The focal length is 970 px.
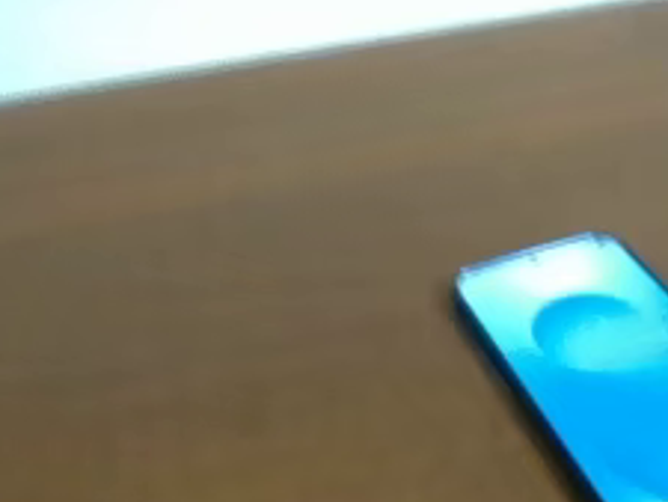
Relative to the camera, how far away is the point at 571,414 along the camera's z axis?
0.332 meters

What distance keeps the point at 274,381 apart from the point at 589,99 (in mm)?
255

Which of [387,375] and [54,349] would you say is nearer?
[387,375]

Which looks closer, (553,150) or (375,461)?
(375,461)

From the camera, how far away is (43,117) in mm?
548

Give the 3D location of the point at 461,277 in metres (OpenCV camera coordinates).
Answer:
(0.051, 0.011, 0.395)

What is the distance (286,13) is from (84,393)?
0.296 meters

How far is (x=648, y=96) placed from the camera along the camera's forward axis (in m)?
0.517

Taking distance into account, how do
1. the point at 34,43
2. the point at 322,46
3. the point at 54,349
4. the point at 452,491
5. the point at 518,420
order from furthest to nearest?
the point at 322,46
the point at 34,43
the point at 54,349
the point at 518,420
the point at 452,491

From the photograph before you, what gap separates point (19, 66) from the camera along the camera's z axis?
55.8cm

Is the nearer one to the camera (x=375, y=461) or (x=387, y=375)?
(x=375, y=461)

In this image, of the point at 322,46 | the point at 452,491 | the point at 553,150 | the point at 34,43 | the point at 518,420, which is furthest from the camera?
the point at 322,46

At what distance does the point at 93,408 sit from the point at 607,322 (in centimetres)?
19.5

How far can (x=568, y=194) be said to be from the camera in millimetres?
451

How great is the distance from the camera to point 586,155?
47.6 centimetres

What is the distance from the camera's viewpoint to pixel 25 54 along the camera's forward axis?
555mm

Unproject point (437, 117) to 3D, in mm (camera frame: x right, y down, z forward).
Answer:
(55, -71, 516)

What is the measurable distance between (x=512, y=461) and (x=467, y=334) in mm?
64

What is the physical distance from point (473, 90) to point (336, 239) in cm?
15.2

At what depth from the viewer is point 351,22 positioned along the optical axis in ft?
1.933

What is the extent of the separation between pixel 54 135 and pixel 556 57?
289 millimetres

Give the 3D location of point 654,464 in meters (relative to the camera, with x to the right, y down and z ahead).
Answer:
(0.101, 0.067, 0.312)

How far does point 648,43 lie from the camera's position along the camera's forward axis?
1.865 feet
